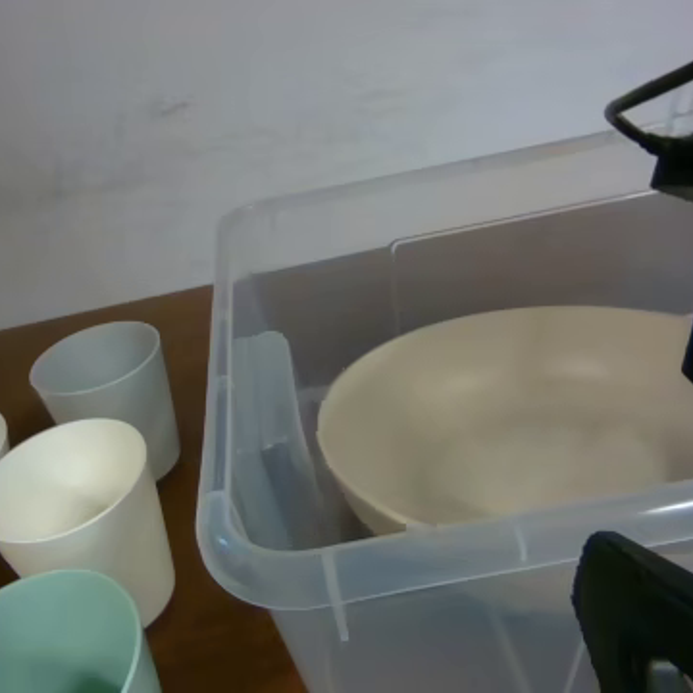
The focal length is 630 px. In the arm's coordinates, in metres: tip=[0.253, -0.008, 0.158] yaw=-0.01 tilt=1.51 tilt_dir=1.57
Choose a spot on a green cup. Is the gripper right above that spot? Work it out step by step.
Green cup: at (62, 641)
Going straight down, the gripper lands: below the image
Error right in the image: about -0.105 m
Error up in the image: about 0.081 m
Image right, in the arm's axes = (cos(yaw), sin(yaw)) = (cos(-0.01), sin(-0.01)) = (1.000, -0.010)
Image up, in the arm's axes = (-sin(yaw), cos(yaw)) = (0.010, 1.000)
Move = error right * image right + error up * image up = -0.105 * (1.000, -0.010) + 0.081 * (0.010, 1.000) = (-0.104, 0.082) m
New position = tip + move = (0.253, -0.008) + (-0.104, 0.082) = (0.149, 0.074) m
Length of the move = sqrt((-0.104)^2 + 0.082^2) = 0.132 m
Lined up (within 0.02 m)? 0.132 >= 0.02, so no
